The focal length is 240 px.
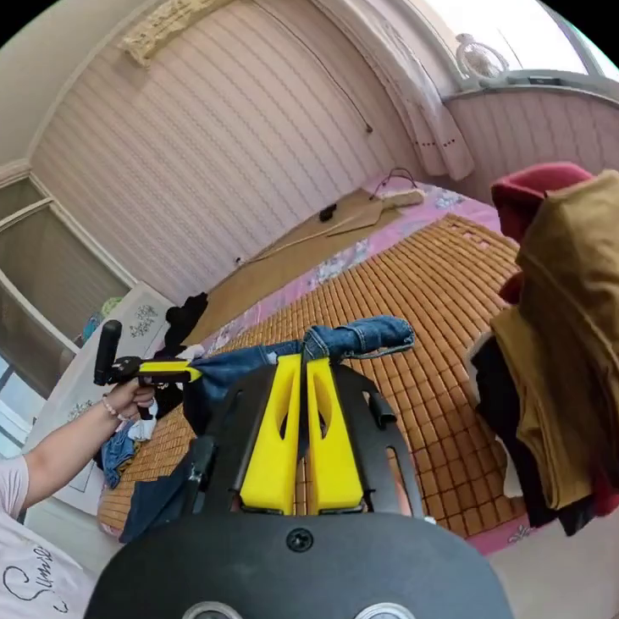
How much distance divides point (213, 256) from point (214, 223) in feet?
1.023

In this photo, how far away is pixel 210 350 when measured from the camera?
3.890 feet

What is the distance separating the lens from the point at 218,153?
1511mm

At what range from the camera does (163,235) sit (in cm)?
179.7

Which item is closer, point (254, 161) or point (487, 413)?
point (487, 413)

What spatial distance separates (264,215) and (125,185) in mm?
1194

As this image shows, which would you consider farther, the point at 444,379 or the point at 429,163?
the point at 429,163

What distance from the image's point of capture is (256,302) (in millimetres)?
1264

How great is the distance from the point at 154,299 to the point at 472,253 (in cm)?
248.3

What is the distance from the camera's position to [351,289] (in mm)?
822

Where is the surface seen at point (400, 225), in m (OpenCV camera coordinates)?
(0.391, -0.372, 0.972)

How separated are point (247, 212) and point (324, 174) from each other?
0.665 meters

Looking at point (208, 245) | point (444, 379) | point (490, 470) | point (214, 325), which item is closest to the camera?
point (490, 470)

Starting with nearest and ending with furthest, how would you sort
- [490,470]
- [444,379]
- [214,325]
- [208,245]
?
[490,470] → [444,379] → [214,325] → [208,245]

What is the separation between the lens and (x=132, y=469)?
79.8cm

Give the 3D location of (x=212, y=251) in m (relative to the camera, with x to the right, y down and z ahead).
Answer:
(-0.851, -0.531, 1.996)

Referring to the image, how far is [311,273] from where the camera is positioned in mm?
1125

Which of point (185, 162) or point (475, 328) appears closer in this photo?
point (475, 328)

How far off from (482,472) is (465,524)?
85mm

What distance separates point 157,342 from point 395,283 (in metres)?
2.042

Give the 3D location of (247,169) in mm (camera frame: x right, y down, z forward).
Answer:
(-449, -1069, 1627)

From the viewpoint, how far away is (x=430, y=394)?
40.5 centimetres

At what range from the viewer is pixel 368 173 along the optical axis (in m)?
1.720
